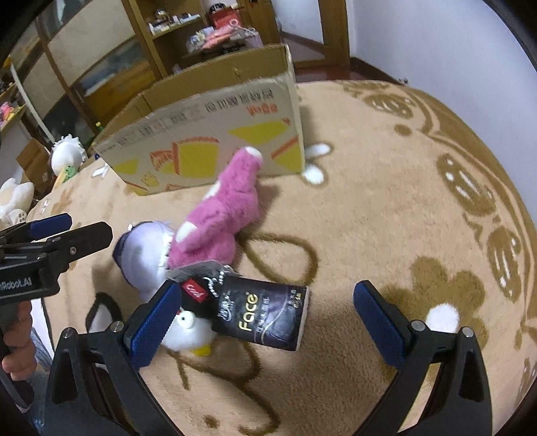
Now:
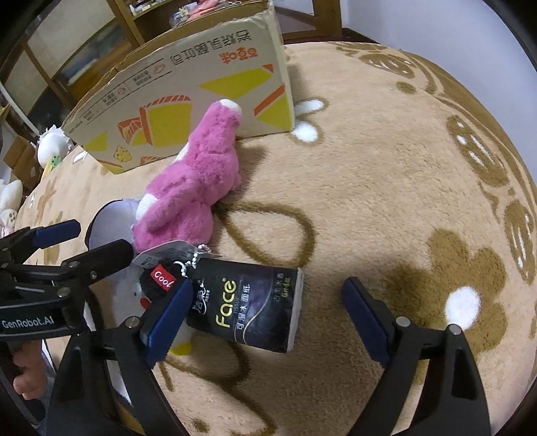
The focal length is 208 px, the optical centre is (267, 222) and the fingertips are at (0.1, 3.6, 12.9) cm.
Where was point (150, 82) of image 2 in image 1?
[185, 123]
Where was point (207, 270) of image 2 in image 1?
[232, 285]
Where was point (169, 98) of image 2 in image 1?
[201, 138]
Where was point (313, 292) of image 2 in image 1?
[315, 305]
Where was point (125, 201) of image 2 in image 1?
[155, 222]
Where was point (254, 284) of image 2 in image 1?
[273, 297]
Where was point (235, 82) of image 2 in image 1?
[258, 131]
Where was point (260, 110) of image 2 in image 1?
[277, 155]
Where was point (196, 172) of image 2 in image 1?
[227, 208]
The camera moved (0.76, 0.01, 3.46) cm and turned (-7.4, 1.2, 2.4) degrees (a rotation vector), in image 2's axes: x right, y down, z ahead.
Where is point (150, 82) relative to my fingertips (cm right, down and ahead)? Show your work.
Same point in image 1: (185, 123)
Lens distortion: too large to triangulate
Estimated depth: about 11.1 cm
Right of the camera: about -8.8 cm
Down from the camera: about -10.6 cm
From the fingertips = (right, down, depth) - fingertips = (-8.8, -10.6, 11.1) - (0.1, 3.6, 12.9) = (-8.9, -14.2, -1.8) cm
If I closed now, would that point be between the fingertips? no
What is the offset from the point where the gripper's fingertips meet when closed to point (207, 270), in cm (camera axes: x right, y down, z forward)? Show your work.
Same point in image 1: (232, 285)
Lens distortion: small
Without the rotation = (232, 285) rotated by (7.4, -1.2, -2.4) degrees = (231, 258)
Shift in x = 231 - 207 = 24 px
Pixels from centre = 231 - 267 = -36 px
Depth = (focal length * move right - pixels from centre * move ahead) / shift = (208 * 0.76 - (-36) * 3.46) / 24 = (158.08 - (-124.56)) / 24 = 282.64 / 24 = 11.8 cm
Right of the camera: about -3.6 cm
Down from the camera: about 2.8 cm
From the fingertips = (right, down, depth) - fingertips = (-3.6, 2.8, 11.8) - (0.1, 3.6, 12.9) = (-3.7, -0.8, -1.1) cm
If I closed now, would that point be between the fingertips? maybe
